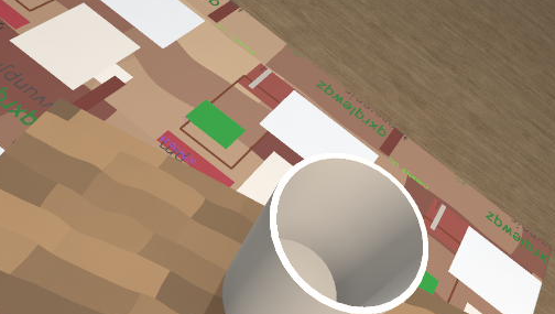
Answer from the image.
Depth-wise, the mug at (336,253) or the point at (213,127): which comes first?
That's the mug at (336,253).

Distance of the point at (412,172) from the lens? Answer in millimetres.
Looks like 383 millimetres.

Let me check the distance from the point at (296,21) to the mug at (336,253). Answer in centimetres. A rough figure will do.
roughly 148 centimetres

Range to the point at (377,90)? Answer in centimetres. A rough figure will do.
The camera is 161 centimetres from the point at (377,90).

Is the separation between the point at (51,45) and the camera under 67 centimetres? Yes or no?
yes

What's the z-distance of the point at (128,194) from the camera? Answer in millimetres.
The point at (128,194) sits about 304 millimetres away.

